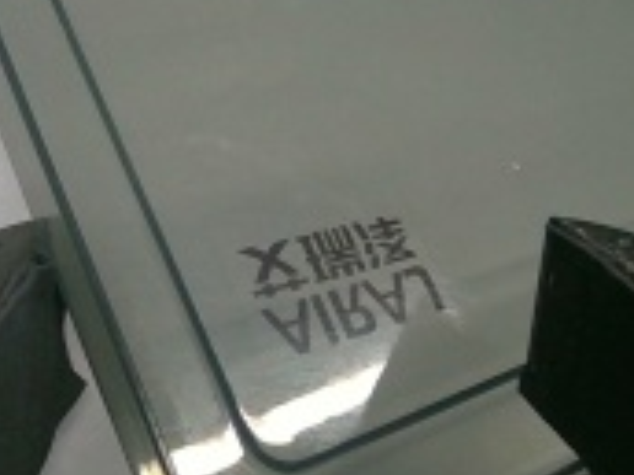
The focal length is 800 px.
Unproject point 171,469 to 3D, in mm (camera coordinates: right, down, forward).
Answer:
(-17, 27, 91)

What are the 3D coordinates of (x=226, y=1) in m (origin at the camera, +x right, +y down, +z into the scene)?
(-0.016, -0.040, 0.135)

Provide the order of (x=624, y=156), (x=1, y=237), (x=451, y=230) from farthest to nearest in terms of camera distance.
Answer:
(x=624, y=156), (x=451, y=230), (x=1, y=237)

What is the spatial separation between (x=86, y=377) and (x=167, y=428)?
0.01 meters

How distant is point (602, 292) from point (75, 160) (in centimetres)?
6.6

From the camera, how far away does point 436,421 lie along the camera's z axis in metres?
0.11

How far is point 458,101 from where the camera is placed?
15.6 cm

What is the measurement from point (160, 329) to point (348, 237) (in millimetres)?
36

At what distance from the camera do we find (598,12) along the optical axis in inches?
7.49

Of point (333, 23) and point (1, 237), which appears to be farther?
point (333, 23)

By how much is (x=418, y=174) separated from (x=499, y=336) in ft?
0.10

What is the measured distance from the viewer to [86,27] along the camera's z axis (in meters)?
0.12

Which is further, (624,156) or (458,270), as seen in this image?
(624,156)

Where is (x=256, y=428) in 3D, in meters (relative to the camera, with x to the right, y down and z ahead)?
(-0.008, 0.024, 0.098)

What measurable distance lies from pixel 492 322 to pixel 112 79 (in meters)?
0.07

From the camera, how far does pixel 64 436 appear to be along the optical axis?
9.5 cm

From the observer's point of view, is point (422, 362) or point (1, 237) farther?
point (422, 362)

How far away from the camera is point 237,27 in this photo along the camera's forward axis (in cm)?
13.4

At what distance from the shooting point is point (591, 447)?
0.270ft

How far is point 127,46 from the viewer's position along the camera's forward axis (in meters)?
0.12

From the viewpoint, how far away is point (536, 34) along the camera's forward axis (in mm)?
176

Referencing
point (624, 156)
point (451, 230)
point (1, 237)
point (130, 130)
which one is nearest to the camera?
point (1, 237)

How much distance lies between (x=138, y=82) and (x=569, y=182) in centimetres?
8.5
